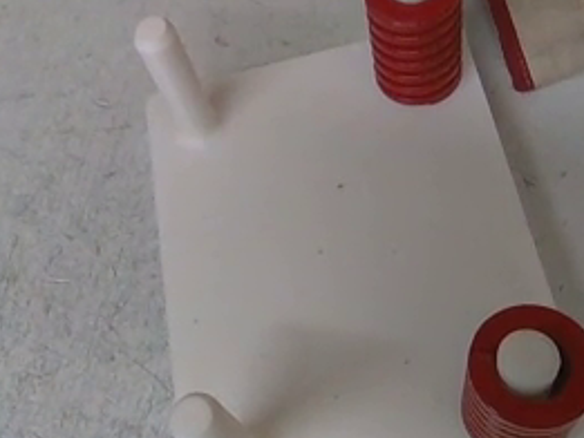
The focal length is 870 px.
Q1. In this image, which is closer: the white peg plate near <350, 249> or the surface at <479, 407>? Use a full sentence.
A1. Of the white peg plate near <350, 249> and the surface at <479, 407>, the camera is closer to the surface at <479, 407>.

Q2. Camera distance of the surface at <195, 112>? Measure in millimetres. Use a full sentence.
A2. From where the picture was taken, the surface at <195, 112> is about 303 mm away.

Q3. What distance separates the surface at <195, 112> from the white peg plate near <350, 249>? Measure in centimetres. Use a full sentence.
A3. The Euclidean distance from the surface at <195, 112> to the white peg plate near <350, 249> measures 7.1 cm.

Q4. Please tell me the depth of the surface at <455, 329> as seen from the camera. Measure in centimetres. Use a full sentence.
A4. From the viewpoint of this photo, the surface at <455, 329> is 27.5 cm away.

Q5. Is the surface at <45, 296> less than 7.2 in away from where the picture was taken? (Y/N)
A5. N

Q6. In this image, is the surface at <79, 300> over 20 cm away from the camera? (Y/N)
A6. Y

